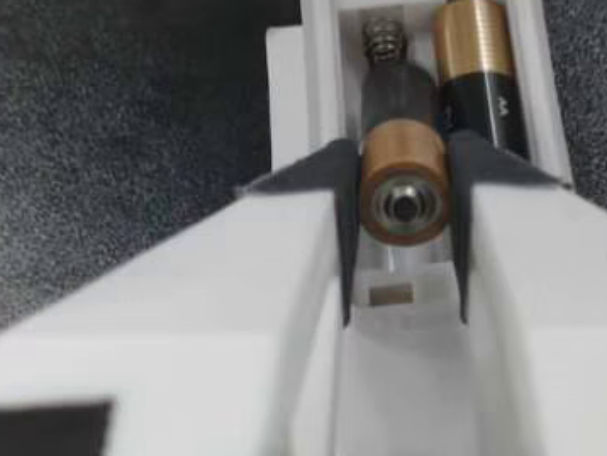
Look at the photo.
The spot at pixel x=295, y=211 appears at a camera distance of 3.8 inches.
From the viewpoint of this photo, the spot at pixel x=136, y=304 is 3.0 inches away.
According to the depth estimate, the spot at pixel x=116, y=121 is 8.4 inches from the camera.
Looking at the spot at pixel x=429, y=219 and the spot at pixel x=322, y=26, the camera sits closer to the spot at pixel x=429, y=219.
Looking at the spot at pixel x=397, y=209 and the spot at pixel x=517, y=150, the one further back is the spot at pixel x=517, y=150.
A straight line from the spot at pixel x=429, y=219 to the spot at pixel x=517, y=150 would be 2.1 inches long.
